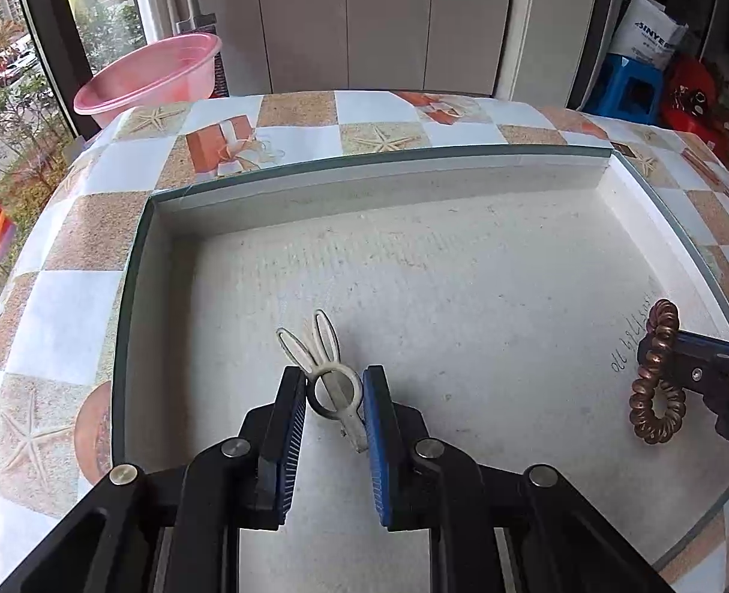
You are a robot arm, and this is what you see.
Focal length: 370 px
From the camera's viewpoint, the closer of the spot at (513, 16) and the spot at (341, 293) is the spot at (341, 293).
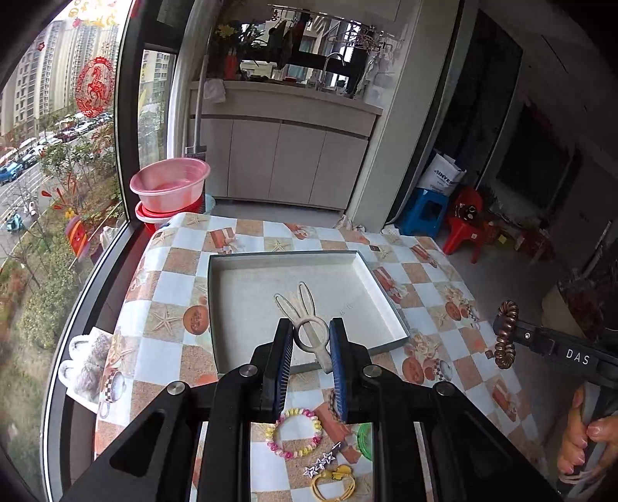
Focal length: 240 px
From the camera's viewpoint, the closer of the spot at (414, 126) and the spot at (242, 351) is the spot at (242, 351).
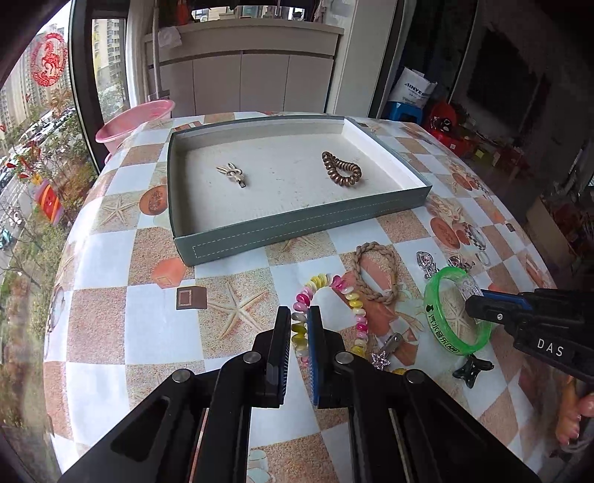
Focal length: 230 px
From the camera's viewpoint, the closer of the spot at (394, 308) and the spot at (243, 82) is the spot at (394, 308).
